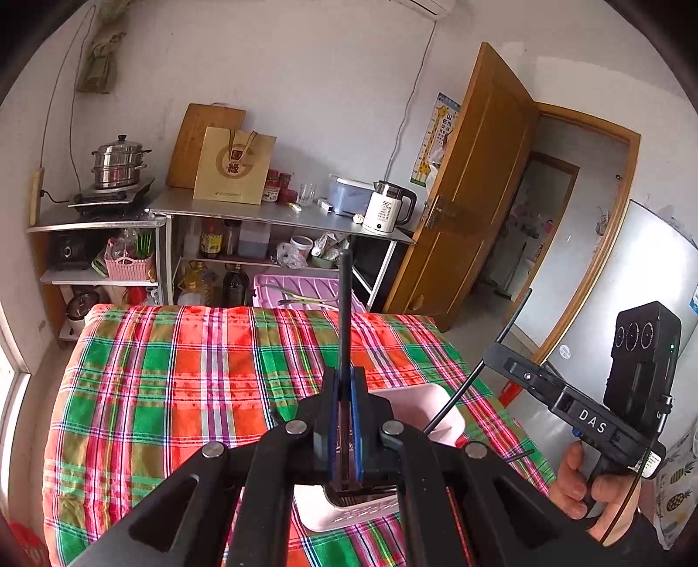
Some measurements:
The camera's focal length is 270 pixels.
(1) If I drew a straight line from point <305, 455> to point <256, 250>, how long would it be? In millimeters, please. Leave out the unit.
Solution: 1390
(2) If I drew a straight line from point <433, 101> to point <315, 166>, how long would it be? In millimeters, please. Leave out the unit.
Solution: 914
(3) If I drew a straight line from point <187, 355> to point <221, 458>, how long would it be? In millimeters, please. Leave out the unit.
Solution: 363
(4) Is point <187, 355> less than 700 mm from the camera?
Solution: Yes
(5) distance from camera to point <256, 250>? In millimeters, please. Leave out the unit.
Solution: 1341
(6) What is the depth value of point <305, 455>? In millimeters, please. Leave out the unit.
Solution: 72
